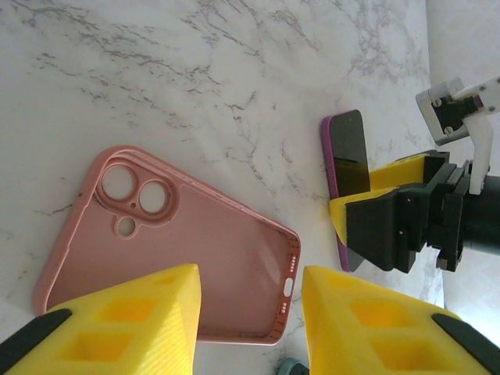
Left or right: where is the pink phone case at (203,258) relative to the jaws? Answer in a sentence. In the photo, the pink phone case at (203,258) is found to the left of the gripper.
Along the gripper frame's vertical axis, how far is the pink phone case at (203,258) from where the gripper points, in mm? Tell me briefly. It's 41 mm down.
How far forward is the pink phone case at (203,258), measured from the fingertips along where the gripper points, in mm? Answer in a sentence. Measured along the approach axis, the fingertips are short of the pink phone case at (203,258) by 54 mm.
